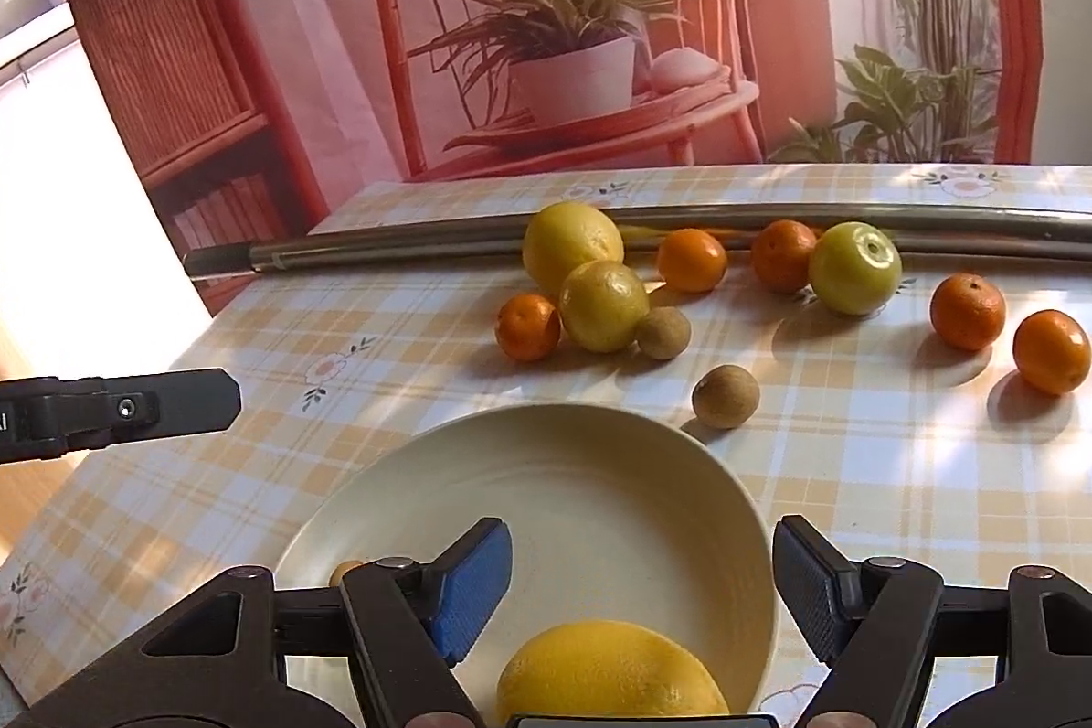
In the camera's view, should the gripper head right or left to get from the green apple near x=853, y=261 to the orange near x=1051, y=347?
right
Suppose a fan blew on the green apple near x=853, y=261 from the side that faces the centre of the picture. Which way would it get pushed, right or left?
right
